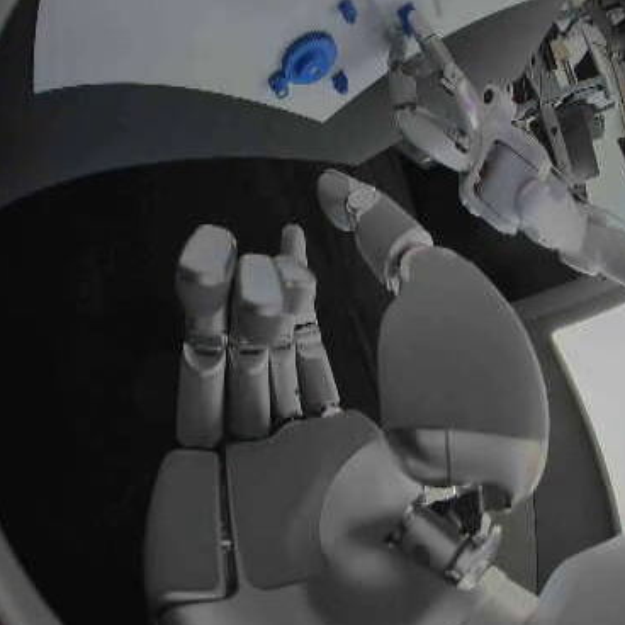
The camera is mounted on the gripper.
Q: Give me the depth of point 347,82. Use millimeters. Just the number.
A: 233
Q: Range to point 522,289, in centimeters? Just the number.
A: 209.9
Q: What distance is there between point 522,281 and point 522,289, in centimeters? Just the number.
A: 10.2
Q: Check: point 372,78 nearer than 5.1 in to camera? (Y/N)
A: N
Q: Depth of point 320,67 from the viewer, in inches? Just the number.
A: 7.3
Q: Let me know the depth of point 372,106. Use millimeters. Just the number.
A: 369
